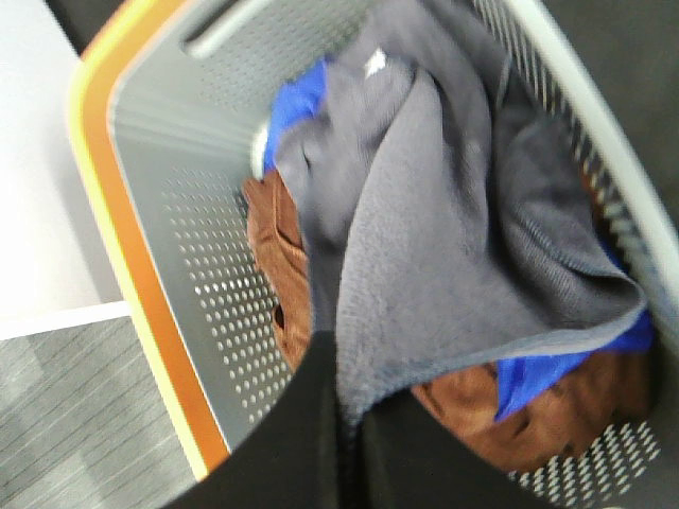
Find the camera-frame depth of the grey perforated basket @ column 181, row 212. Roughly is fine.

About 38 centimetres from the camera.

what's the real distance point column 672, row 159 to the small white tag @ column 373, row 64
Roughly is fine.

The distance is about 22 centimetres.

